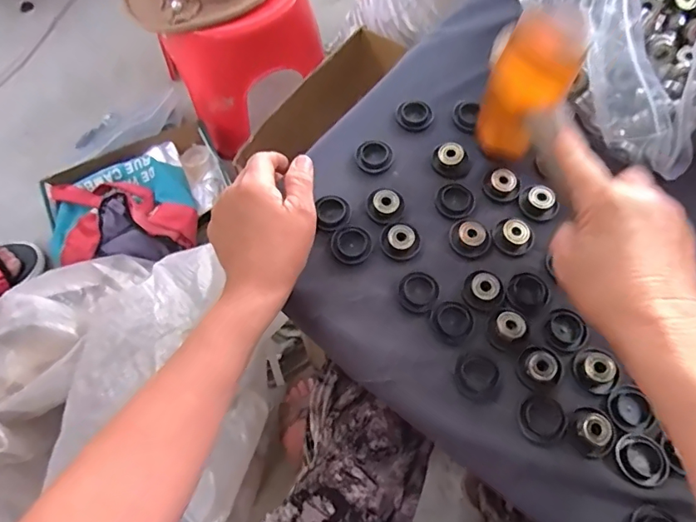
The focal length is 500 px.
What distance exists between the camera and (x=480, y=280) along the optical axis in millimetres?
385

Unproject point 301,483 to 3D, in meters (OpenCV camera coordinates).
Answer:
(-0.041, 0.198, 0.443)

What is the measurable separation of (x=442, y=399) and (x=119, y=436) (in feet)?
0.722

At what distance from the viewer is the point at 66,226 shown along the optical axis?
0.891m

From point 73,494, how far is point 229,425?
1.102 ft

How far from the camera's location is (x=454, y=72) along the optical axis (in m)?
0.493

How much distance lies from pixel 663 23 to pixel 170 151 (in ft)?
2.677

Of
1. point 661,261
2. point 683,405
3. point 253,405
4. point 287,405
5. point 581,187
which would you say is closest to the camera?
point 683,405

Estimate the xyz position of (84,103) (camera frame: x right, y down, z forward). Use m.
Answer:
(-0.618, -0.368, 1.200)

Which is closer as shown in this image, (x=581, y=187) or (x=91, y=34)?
(x=581, y=187)

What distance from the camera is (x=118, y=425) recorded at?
0.322 metres

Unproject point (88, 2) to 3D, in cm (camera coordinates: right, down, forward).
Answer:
(-64.5, -64.1, 127.7)

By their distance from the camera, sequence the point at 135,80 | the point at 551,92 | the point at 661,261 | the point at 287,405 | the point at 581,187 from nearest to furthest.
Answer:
the point at 661,261 → the point at 581,187 → the point at 551,92 → the point at 287,405 → the point at 135,80

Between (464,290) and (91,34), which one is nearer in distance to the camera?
(464,290)

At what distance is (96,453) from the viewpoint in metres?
0.312

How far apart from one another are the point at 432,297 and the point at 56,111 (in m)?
1.148

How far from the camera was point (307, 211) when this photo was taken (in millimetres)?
376

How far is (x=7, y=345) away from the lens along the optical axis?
0.551 metres

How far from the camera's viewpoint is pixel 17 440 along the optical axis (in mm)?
573

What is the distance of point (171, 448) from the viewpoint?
317 mm

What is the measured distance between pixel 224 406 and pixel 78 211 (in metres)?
0.702

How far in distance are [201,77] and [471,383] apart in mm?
786

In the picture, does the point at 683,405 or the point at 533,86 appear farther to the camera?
the point at 533,86
